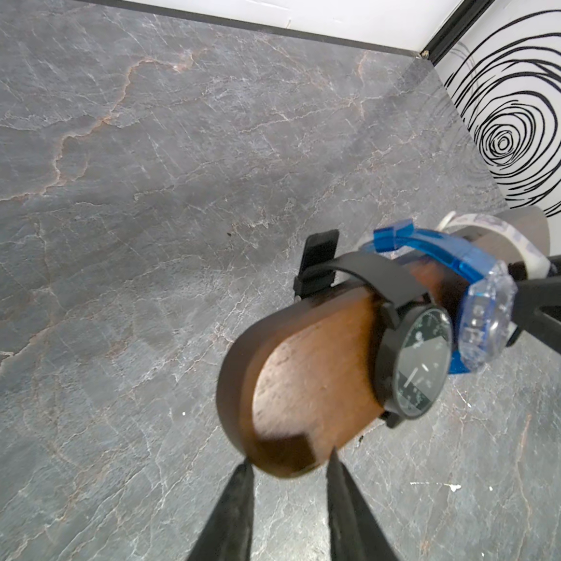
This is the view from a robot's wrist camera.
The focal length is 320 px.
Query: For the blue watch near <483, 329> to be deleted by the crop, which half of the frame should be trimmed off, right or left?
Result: right
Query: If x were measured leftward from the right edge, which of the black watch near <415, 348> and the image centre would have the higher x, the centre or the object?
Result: the centre
